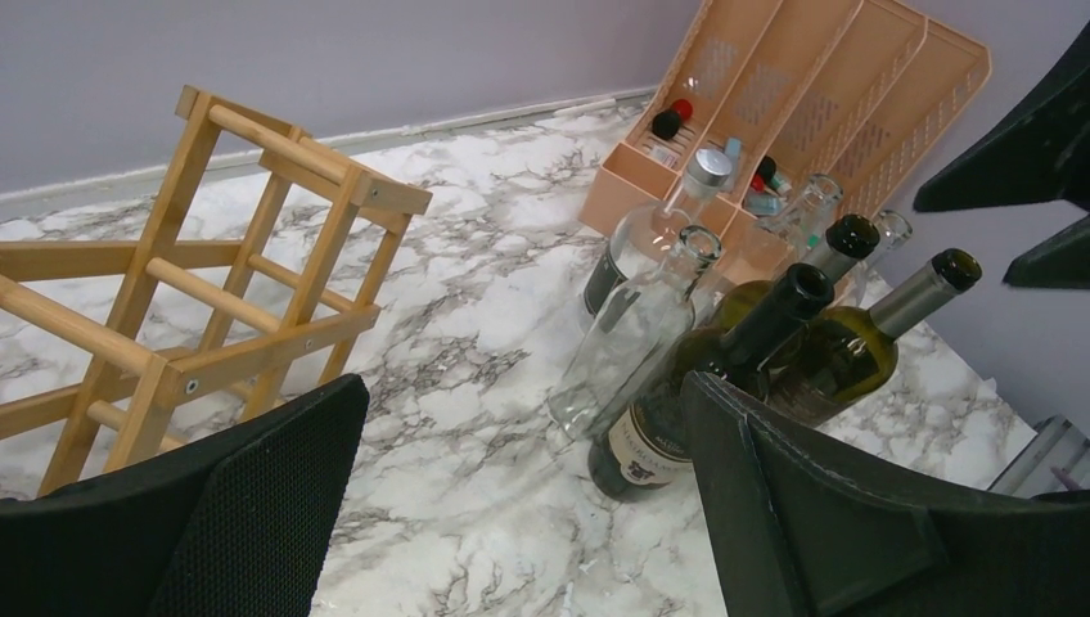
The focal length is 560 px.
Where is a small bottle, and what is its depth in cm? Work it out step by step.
Pixel: (645, 318)
Edge pixels: (606, 305), (656, 347)
Span in pixels = sqrt((656 - 606)^2 + (347 - 305)^2) = 65 px
True span ≈ 4.8 cm
Distance from the camera = focal length * true span / span in pixels = 560 * 4.8 / 65 = 41.4 cm
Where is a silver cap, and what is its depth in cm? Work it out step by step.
Pixel: (710, 167)
Edge pixels: (693, 158), (729, 176)
Span in pixels = sqrt((729 - 693)^2 + (176 - 158)^2) = 40 px
True span ≈ 3.3 cm
Distance from the camera = focal length * true span / span in pixels = 560 * 3.3 / 40 = 46.2 cm
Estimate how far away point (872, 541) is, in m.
0.07
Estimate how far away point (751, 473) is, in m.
0.10
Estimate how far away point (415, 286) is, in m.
0.59
